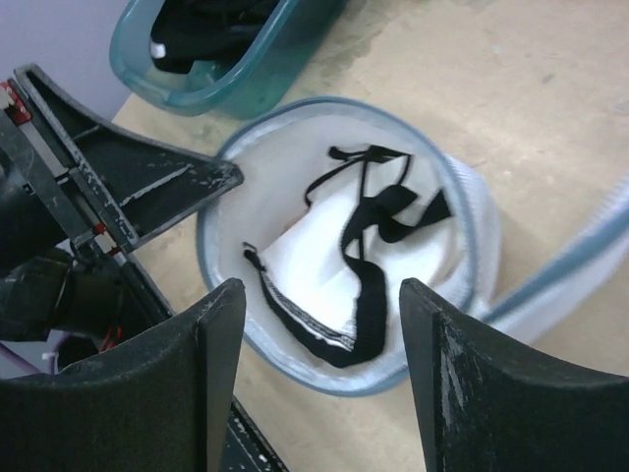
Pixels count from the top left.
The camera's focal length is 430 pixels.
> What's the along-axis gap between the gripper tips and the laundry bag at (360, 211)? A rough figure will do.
10 cm
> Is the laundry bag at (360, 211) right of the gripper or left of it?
right
